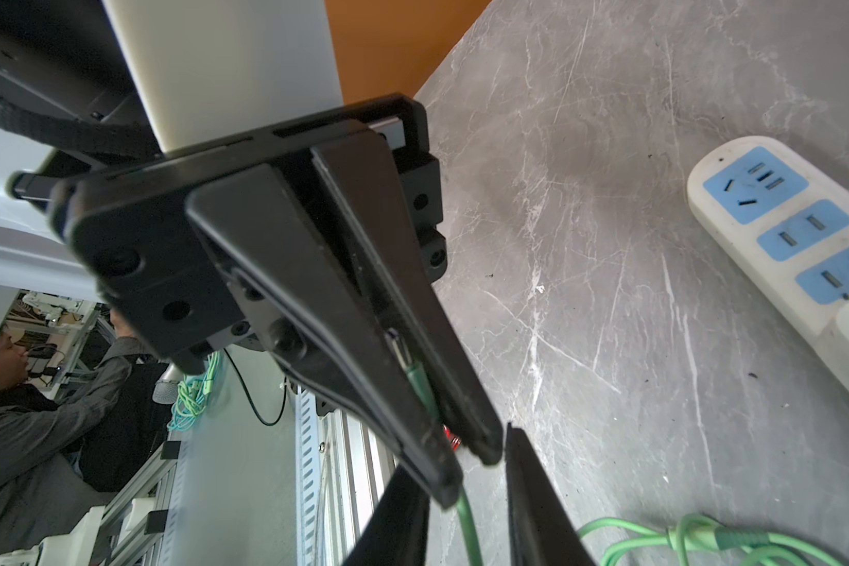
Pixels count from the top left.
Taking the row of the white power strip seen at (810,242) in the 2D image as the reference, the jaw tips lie below it.
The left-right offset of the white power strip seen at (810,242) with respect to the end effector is 16.3 cm to the right.
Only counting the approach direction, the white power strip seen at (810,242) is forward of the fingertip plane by 8.9 cm.
